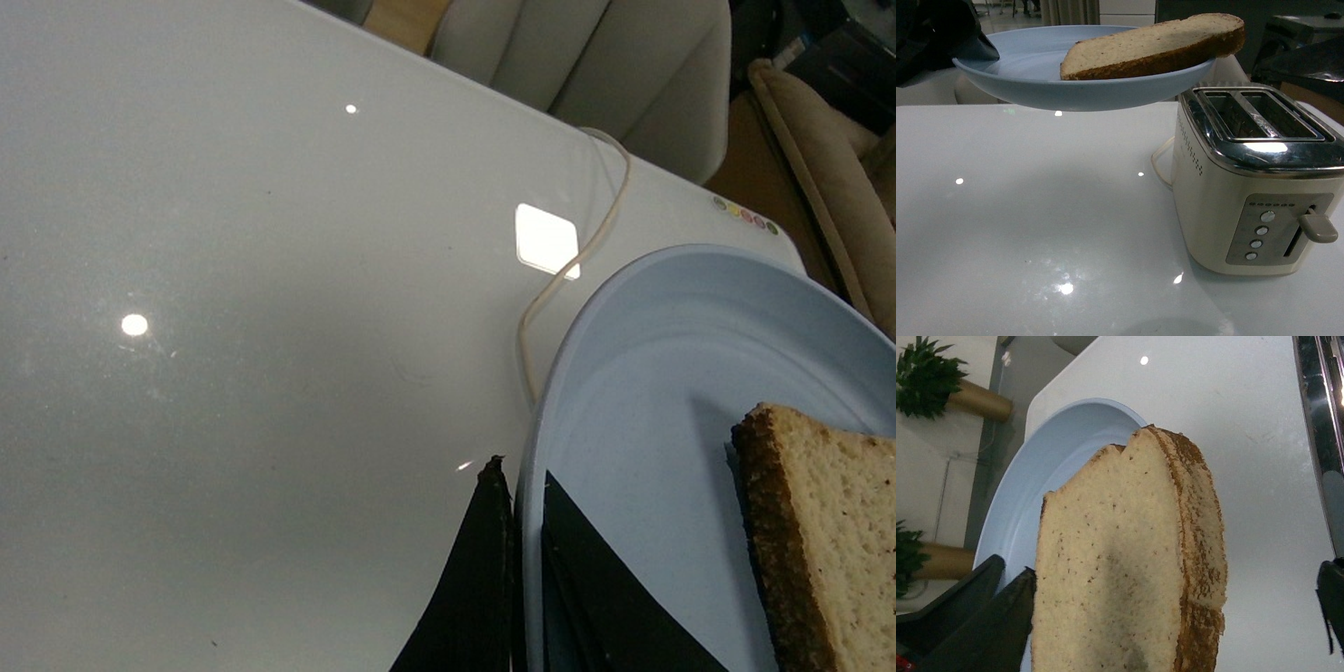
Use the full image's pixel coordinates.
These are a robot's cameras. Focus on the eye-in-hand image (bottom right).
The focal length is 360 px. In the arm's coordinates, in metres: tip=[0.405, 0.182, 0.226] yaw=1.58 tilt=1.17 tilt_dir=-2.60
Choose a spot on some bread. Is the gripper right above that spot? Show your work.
Bread: at (1130, 570)
Where the gripper would land: (1162, 573)
Offset right in the picture ≈ -0.016 m
Offset up in the picture ≈ 0.003 m
Picture right, in the arm's axes = (cos(yaw), sin(yaw)) = (cos(1.58), sin(1.58)) = (-0.009, 1.000)
Picture up, in the arm's axes = (-sin(yaw), cos(yaw)) = (-1.000, -0.009)
Move = offset right * picture right + offset up * picture up = -0.016 * (-0.009, 1.000) + 0.003 * (-1.000, -0.009) = (-0.003, -0.016) m
Goal = tip + move = (0.405, 0.182) + (-0.003, -0.016) = (0.402, 0.166) m
Distance to move = sqrt((-0.003)^2 + (-0.016)^2) = 0.016 m
Lined up (within 0.02 m)? 0.016 < 0.02, so yes
